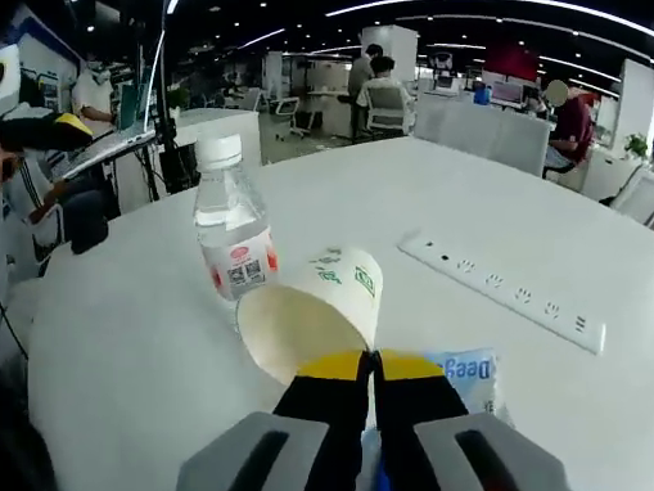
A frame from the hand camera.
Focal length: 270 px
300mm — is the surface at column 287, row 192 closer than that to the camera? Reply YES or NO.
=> NO
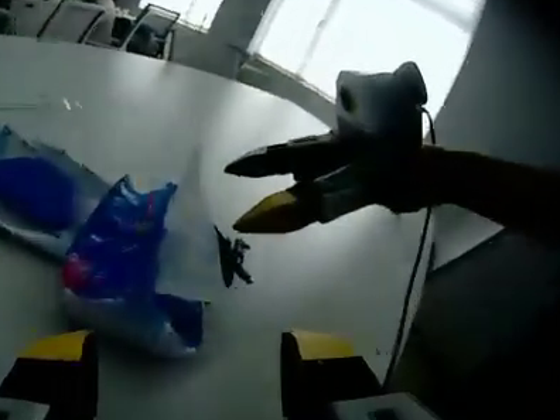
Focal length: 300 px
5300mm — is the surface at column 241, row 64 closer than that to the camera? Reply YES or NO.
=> YES
